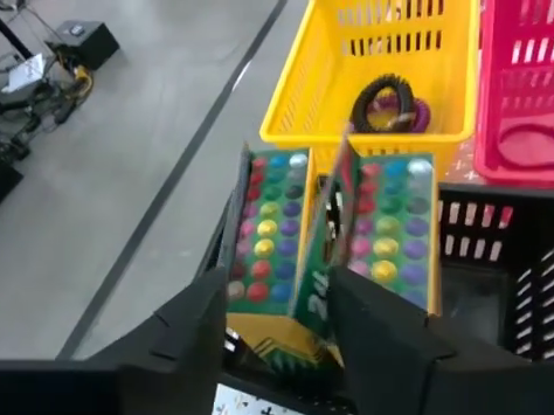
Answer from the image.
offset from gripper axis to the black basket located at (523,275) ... Right 0.128 m; down 0.037 m.
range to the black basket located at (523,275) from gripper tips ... 0.150 m.
